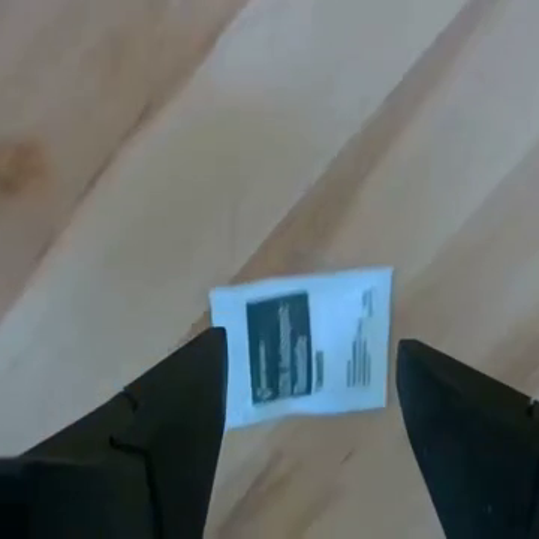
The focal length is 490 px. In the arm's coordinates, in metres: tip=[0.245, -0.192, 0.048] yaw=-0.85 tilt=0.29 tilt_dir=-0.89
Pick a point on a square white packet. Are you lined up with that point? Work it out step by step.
Square white packet: at (309, 345)
Spot straight below the gripper: (262, 291)
Offset right in the image ≈ 0.015 m
Offset up in the image ≈ -0.020 m
Image right, in the arm's axes = (cos(yaw), sin(yaw)) = (cos(-0.85), sin(-0.85)) = (0.660, -0.751)
Image up, in the arm's axes = (-sin(yaw), cos(yaw)) = (0.751, 0.660)
Move = offset right × image right + offset up × image up = 0.015 × (0.660, -0.751) + (-0.020) × (0.751, 0.660) = (-0.005, -0.024) m
Goal = tip + move = (0.245, -0.192) + (-0.005, -0.024) = (0.240, -0.216) m
Length of the move = √((-0.005)² + (-0.024)²) = 0.025 m
Lined up (within 0.02 m)? 0.025 ≥ 0.02, so no
